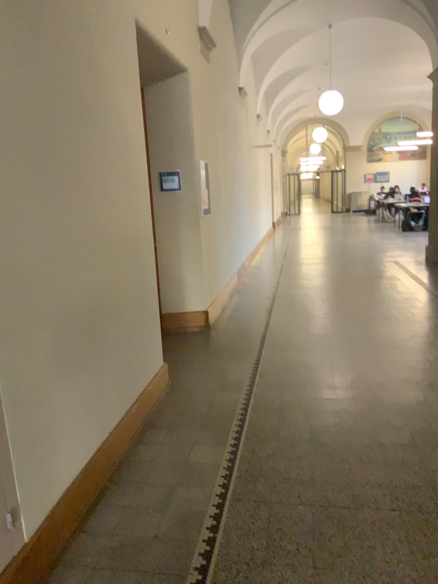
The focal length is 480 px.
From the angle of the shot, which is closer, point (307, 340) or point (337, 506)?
point (337, 506)

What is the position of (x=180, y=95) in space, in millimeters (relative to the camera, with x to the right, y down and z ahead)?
(-378, -1897, 4844)

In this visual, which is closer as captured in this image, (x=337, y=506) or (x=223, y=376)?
(x=337, y=506)

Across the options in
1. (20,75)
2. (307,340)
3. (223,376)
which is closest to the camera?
(20,75)

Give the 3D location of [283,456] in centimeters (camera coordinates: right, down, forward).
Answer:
(37, 97, 276)

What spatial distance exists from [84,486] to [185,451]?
27.2 inches

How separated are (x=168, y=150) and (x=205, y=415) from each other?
9.35 feet

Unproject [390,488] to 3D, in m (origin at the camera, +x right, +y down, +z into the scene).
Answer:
(0.86, 1.01, 2.41)

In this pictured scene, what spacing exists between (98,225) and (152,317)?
47.1 inches

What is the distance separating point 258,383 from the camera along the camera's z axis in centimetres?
380

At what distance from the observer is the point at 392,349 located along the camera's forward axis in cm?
439

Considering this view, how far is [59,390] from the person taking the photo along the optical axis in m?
2.17

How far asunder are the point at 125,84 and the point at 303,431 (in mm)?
2448

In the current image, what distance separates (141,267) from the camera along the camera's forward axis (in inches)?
129

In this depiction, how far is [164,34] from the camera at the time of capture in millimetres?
3891

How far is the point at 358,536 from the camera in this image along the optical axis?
2.11 meters

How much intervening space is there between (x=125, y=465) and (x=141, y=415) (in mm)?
464

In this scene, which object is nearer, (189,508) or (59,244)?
(59,244)

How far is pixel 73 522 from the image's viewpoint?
7.25 feet

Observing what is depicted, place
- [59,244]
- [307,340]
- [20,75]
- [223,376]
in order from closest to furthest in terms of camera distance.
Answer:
[20,75] → [59,244] → [223,376] → [307,340]

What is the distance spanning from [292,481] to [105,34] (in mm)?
2665

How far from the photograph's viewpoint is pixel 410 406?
10.7 feet

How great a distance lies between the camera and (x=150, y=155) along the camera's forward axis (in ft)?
16.3
